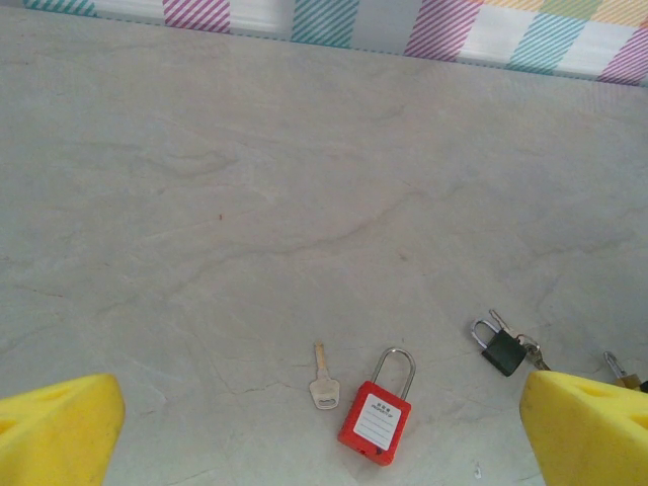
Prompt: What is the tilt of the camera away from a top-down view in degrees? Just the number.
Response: 35

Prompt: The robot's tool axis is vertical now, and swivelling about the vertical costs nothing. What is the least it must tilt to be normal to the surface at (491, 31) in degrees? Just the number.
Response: 87

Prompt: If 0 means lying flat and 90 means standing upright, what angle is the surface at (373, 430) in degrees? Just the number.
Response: 2

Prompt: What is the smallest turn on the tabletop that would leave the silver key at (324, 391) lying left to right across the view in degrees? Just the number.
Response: 88

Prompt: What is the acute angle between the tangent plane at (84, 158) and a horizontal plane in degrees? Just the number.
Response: 0

